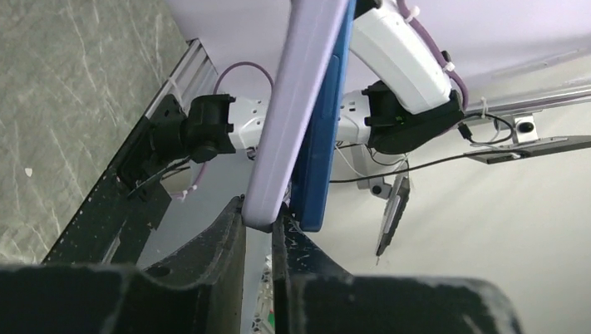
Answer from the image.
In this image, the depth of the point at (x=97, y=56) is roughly 481 millimeters.
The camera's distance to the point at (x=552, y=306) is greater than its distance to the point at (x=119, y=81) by 1191 millimeters.
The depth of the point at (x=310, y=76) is 101 millimeters.
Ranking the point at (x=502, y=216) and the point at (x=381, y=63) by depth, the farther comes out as the point at (x=502, y=216).
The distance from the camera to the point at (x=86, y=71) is 459 millimeters.
